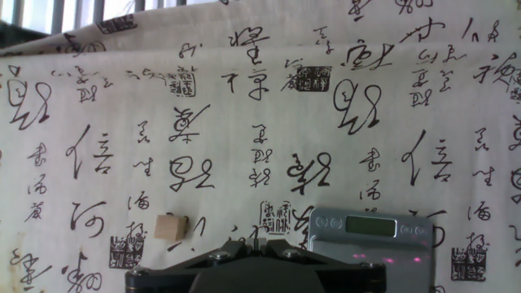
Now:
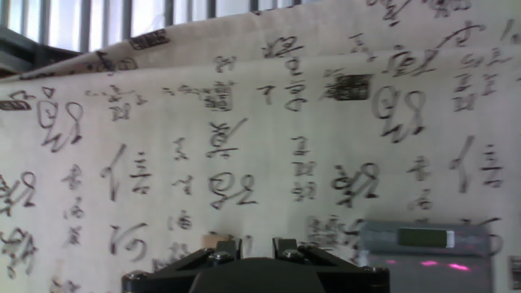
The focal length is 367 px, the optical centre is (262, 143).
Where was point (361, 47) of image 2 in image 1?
[325, 40]
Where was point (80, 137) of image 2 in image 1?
[47, 116]
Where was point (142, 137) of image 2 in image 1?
[107, 118]
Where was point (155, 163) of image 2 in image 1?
[118, 145]
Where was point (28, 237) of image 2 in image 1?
out of view
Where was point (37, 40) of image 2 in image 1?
[11, 20]
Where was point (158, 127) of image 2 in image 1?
[122, 109]
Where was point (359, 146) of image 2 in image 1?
[316, 136]
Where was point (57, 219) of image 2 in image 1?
[21, 194]
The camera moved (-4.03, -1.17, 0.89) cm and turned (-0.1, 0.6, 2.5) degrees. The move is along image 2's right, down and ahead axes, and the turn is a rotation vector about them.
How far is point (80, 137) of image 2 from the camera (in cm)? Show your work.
Same point in image 1: (47, 116)
Lens distortion: small
Without the rotation = (47, 116) rotated by (0.1, -0.6, -2.5) degrees = (41, 125)
Shift in x = 41 - 80 = -39 px
Pixels from centre = 41 - 262 = -221 px
Depth = (focal length · move right - pixels from centre · move ahead) / shift = (367 · (-4.03) - (-221) · 0.89) / (-39) = (-1479.01 - (-196.69)) / (-39) = -1282.32 / (-39) = 32.9 cm
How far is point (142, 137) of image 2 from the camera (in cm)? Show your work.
Same point in image 1: (107, 118)
Lens distortion: small
Without the rotation = (107, 118) rotated by (0.1, -0.6, -2.5) degrees = (101, 124)
Shift in x = 101 - 142 = -41 px
Pixels from centre = 101 - 262 = -161 px
Depth = (focal length · move right - pixels from centre · move ahead) / shift = (367 · (-4.03) - (-161) · 0.89) / (-41) = (-1479.01 - (-143.29)) / (-41) = -1335.72 / (-41) = 32.6 cm
